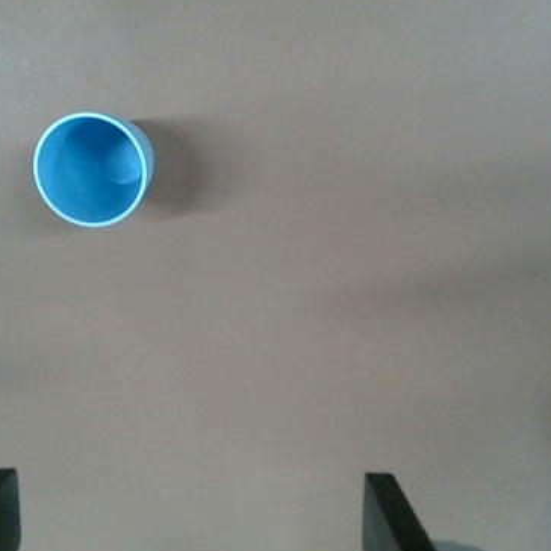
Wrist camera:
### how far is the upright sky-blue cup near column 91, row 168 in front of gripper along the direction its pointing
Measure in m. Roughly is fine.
0.35 metres

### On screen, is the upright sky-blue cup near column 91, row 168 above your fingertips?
yes

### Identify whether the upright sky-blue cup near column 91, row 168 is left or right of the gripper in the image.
left

